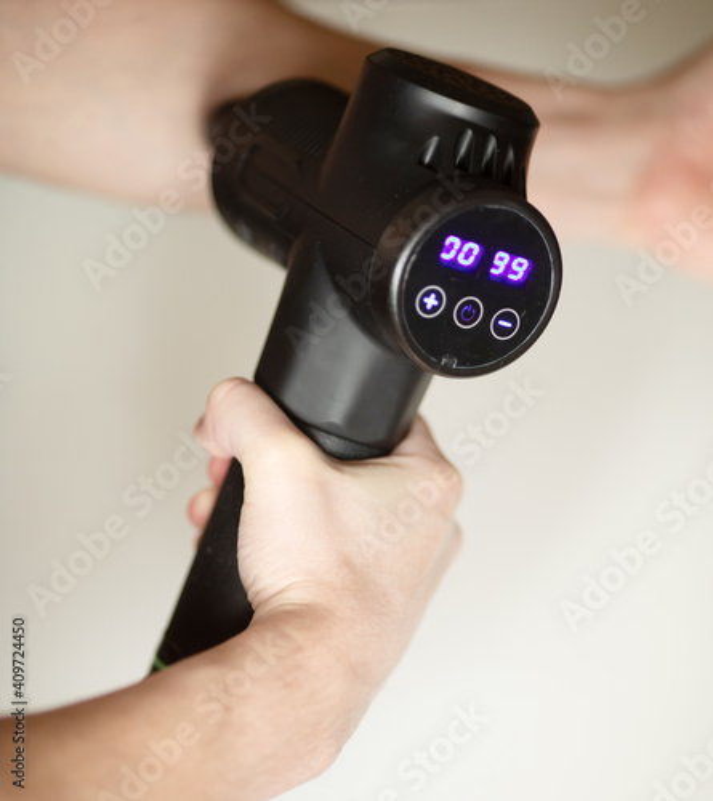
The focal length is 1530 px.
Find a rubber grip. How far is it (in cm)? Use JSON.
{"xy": [210, 583], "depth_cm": 54.7}
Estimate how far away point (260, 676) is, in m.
0.495
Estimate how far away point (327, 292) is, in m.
0.515
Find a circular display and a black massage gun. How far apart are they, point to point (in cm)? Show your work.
Circular display: pixel (478, 285), depth ≈ 47.9 cm
Black massage gun: pixel (370, 266), depth ≈ 48.3 cm
Difference across the image ≈ 3.4 cm
Depth difference = 48.3 − 47.9 = 0.4 cm
Straight-line distance = √(difference across the image² + depth difference²) = √(3.4² + 0.4²) = 3.4 cm
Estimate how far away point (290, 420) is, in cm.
53.1
